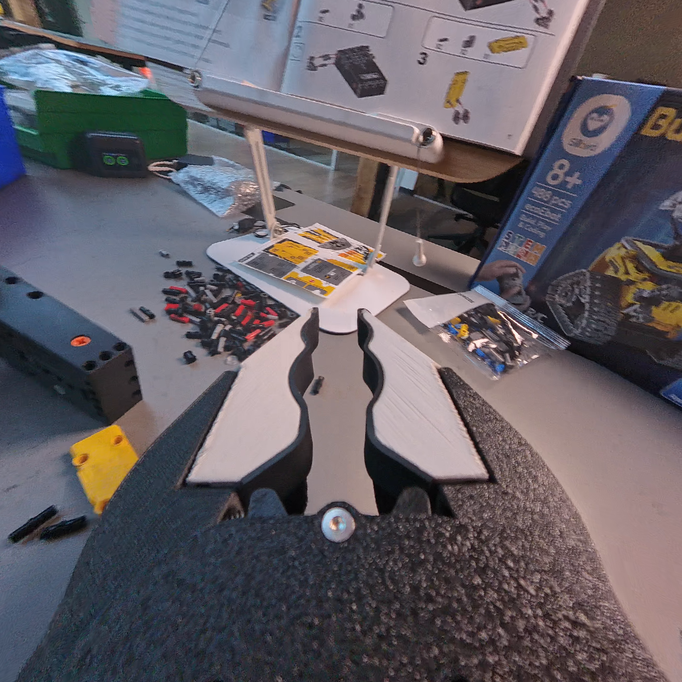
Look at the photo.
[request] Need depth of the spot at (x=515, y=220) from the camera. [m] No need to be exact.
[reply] 0.32 m.
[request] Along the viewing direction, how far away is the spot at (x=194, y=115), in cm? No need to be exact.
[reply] 474 cm.
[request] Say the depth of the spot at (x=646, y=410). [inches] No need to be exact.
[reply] 11 in.
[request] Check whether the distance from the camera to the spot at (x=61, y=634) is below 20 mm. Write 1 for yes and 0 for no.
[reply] 0
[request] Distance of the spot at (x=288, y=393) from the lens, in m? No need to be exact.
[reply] 0.09 m.
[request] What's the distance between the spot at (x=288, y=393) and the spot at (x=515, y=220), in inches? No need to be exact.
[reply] 14 in.
